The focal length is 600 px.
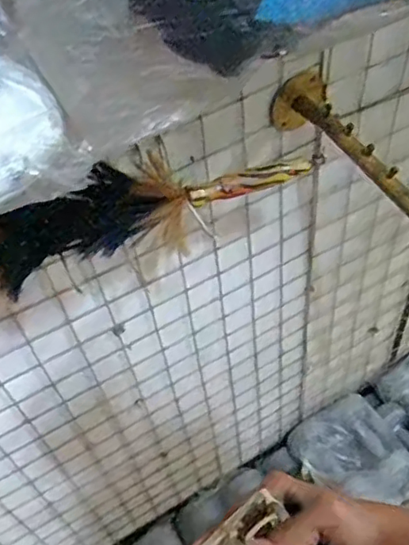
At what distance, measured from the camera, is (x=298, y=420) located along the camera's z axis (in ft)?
4.188

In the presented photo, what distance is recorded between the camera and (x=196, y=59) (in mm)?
325

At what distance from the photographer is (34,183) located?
0.305m

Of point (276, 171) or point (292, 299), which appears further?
point (292, 299)

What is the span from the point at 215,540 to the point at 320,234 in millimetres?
534

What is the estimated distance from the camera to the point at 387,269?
40.63 inches

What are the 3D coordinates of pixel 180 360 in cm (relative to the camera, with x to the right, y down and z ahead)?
(-3.6, 13.0, 89.4)

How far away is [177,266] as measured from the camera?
0.735m

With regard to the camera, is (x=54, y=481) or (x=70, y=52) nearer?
(x=70, y=52)

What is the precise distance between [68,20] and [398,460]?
113.5 centimetres

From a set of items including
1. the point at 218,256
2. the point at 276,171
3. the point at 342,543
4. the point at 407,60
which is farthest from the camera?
the point at 218,256

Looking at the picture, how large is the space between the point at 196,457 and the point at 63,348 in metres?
0.510

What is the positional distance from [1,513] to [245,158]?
26.19 inches

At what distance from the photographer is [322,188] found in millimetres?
770

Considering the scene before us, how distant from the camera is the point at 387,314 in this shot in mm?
1166

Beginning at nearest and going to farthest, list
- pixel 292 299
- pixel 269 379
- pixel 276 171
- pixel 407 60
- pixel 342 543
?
pixel 342 543
pixel 276 171
pixel 407 60
pixel 292 299
pixel 269 379

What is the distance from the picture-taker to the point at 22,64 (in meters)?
0.313

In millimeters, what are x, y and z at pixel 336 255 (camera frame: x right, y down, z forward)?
(200, -27, 905)

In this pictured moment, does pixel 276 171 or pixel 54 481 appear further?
pixel 54 481

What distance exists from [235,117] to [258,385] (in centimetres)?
59.5

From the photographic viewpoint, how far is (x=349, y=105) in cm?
69.4

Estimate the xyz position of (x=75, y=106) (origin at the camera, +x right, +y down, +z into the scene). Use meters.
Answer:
(-0.068, -0.088, 0.316)

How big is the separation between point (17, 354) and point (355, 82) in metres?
0.494
